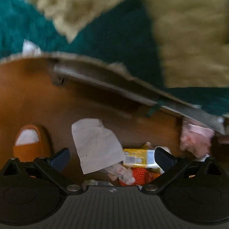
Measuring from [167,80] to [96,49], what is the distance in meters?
0.094

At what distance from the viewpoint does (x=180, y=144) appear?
397mm

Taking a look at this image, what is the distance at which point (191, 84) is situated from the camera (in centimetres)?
13.6

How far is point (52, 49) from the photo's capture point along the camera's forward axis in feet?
0.490

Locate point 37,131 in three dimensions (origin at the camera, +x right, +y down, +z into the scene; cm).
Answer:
(-20.3, 4.3, 30.5)

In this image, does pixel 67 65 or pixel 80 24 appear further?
pixel 67 65

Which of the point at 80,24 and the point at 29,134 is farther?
the point at 29,134

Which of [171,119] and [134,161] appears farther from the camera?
[171,119]

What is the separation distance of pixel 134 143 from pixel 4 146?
430mm

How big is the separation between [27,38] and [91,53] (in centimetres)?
8.8

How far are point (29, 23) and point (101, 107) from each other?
0.300m

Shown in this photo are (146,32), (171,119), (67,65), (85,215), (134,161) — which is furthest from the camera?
(171,119)

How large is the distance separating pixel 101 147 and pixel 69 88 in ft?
0.655

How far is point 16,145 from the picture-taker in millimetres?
280

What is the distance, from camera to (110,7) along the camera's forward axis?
0.236 feet

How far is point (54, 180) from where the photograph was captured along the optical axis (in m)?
0.063

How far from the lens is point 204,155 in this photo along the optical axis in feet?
1.192

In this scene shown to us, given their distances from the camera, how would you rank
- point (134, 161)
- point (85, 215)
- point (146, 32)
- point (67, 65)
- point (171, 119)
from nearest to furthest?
point (85, 215) → point (146, 32) → point (67, 65) → point (134, 161) → point (171, 119)

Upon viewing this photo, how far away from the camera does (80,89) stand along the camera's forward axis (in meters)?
0.379

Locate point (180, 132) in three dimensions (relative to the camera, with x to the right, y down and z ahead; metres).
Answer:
(0.223, 0.061, 0.404)

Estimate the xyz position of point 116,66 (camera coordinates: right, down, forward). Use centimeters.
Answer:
(0.3, -6.3, 16.7)

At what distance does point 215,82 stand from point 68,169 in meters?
0.386

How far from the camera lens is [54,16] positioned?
9.4cm
